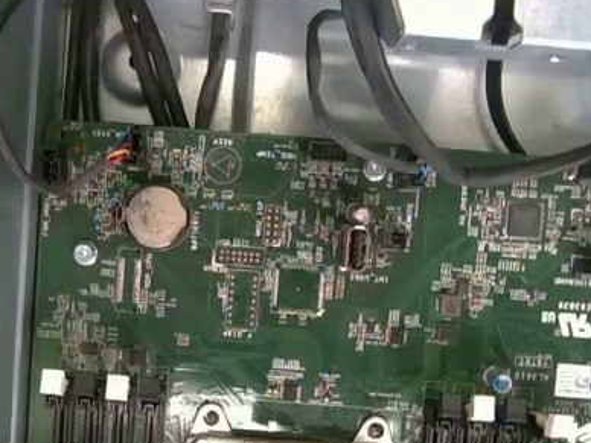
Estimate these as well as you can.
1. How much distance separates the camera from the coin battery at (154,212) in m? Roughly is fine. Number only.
0.19
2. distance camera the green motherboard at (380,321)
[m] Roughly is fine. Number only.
0.20
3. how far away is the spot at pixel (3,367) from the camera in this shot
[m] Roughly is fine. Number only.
0.18
